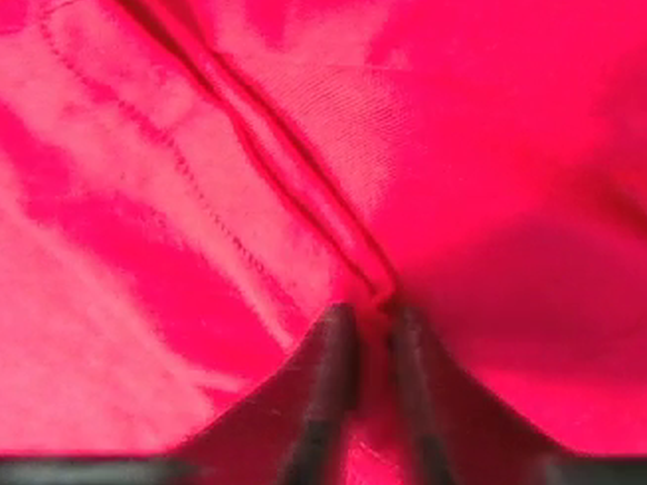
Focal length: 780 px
So how far is point 107,173 from point 276,64? (in m) Round it.
0.04

So how far is point 147,371 from point 339,258? (in m) Round it.
0.07

So how far is point 198,99 from point 70,278? (in m) Round it.
0.06

Can you tell how far point 107,173 is from the camera? (in m) Round it.
0.15

Estimate how far from the lens point 276,64 is. (in m) Round it.
0.13

Who is nearer to the camera, point 198,99 or point 586,125?
point 586,125

Which has more distance from the camera: point 70,278 or point 339,258?
point 70,278

